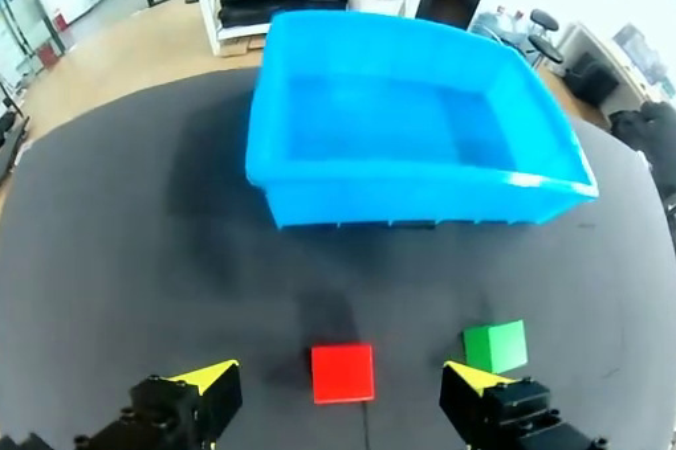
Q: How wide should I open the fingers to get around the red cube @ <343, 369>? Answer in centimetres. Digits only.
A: 3.0
